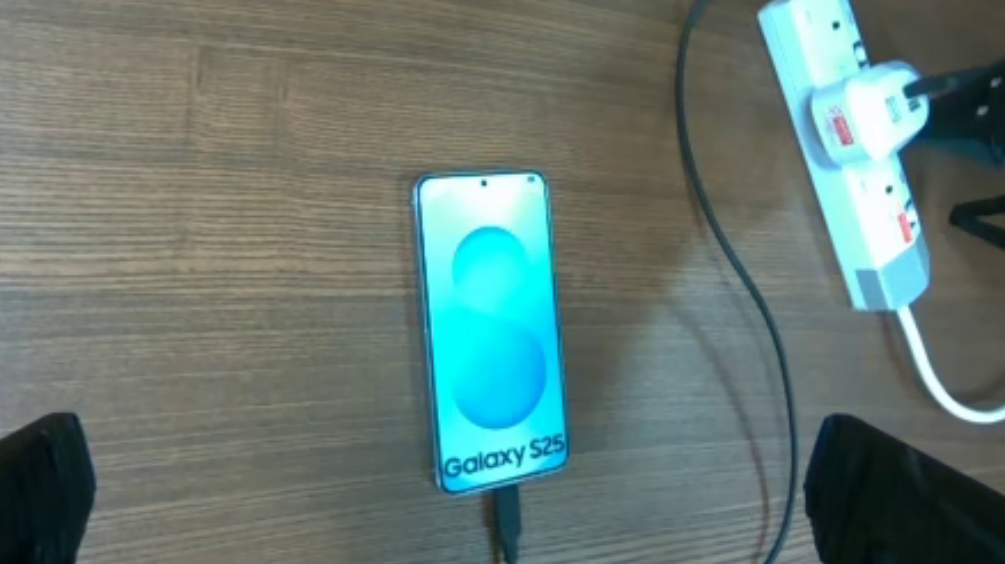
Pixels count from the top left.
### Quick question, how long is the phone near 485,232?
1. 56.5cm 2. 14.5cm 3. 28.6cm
2

